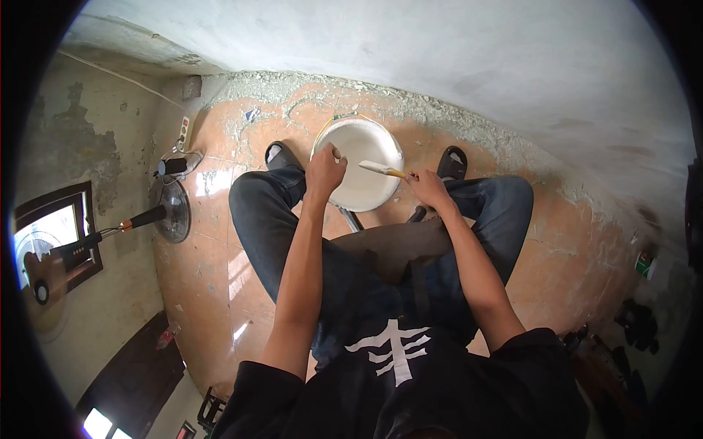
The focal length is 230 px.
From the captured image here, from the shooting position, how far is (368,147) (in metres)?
0.785

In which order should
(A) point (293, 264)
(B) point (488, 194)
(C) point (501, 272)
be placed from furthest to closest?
1. (B) point (488, 194)
2. (C) point (501, 272)
3. (A) point (293, 264)

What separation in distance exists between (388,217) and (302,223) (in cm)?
59.4

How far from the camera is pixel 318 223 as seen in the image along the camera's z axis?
39.1 centimetres

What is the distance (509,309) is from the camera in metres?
0.284

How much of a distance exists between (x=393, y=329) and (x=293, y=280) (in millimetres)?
180

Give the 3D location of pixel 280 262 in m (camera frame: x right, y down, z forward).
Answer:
(-0.141, 0.083, 0.378)

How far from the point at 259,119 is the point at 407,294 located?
2.887ft

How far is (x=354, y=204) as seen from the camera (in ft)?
2.367

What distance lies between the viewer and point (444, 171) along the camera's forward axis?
821 mm

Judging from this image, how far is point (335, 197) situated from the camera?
740 mm

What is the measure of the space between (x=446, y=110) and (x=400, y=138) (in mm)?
238

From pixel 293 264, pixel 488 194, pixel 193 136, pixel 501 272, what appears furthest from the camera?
pixel 193 136

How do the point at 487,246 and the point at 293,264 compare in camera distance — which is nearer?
the point at 293,264

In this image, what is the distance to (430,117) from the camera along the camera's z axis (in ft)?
2.732

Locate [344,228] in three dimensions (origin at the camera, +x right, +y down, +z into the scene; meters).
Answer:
(-0.065, 0.055, 0.953)

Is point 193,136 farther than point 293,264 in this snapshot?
Yes

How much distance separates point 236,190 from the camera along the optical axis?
0.380m

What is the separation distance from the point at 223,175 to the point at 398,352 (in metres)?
1.009

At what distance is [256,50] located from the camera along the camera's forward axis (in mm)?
563

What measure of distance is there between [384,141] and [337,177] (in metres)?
0.332

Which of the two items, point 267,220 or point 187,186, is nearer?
point 267,220

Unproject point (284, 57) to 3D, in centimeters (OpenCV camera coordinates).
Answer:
(-26.8, -56.3, 61.9)
